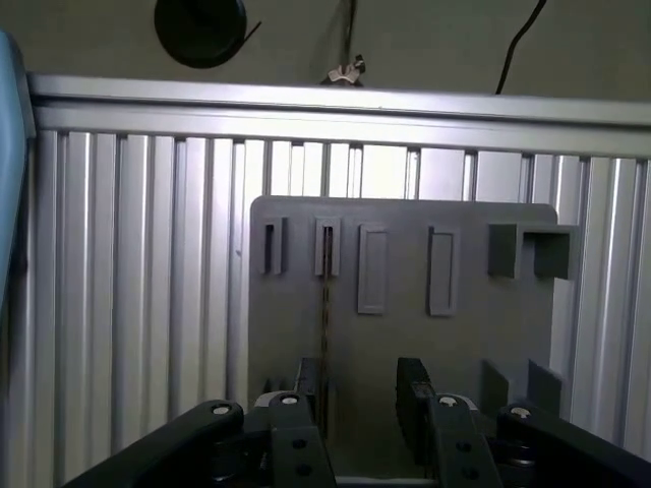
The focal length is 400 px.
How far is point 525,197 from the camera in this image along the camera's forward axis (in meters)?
0.276

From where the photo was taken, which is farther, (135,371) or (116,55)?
(116,55)

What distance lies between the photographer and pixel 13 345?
0.903 feet

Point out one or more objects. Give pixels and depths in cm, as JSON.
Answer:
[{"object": "grey holder plate", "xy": [479, 325], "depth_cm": 27.1}]

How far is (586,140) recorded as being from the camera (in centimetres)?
27.4

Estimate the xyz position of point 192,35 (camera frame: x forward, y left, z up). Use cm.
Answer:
(101.4, 33.9, 54.3)

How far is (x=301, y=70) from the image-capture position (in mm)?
1047

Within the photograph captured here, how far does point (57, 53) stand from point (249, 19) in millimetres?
528

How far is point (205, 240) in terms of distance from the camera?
27.5 centimetres

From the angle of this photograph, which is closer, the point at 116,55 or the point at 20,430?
the point at 20,430

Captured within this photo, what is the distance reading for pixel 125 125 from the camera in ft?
0.883

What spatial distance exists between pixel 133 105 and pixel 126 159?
1.45 inches

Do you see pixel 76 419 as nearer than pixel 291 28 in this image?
Yes

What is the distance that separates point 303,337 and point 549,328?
0.552ft

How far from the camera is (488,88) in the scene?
3.439 ft

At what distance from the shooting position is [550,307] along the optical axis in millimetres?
272

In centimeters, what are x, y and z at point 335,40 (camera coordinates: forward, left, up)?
(104.3, -2.4, 54.3)

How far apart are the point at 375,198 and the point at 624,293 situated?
188 mm
